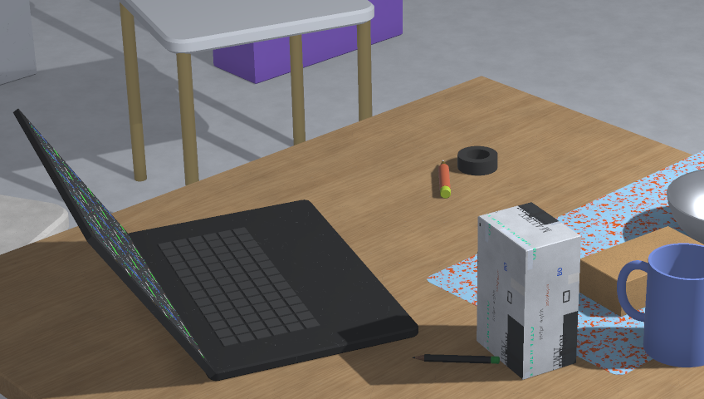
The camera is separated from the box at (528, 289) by 1.80 m.
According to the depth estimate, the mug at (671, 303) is 1.83 m from the camera.
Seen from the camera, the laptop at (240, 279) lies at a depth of 2.03 m.
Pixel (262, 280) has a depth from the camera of 2.03 m.
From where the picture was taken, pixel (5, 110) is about 4.24 m away.
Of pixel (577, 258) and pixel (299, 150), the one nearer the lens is pixel (577, 258).
